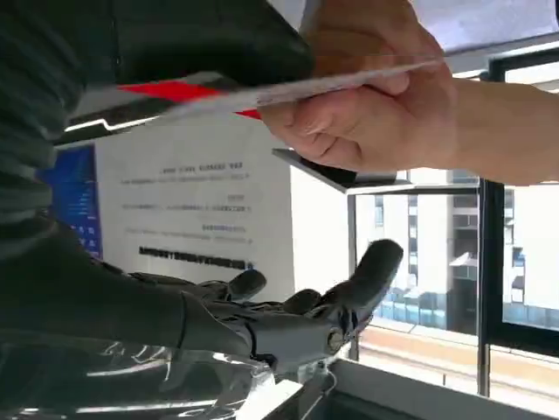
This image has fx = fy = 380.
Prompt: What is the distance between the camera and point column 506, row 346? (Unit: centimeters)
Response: Maybe 310 cm.

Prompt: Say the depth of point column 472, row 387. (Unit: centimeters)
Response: I'd estimate 333 cm.

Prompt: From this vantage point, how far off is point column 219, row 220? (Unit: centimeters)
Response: Around 365 cm.

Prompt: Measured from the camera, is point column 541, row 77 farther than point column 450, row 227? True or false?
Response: false

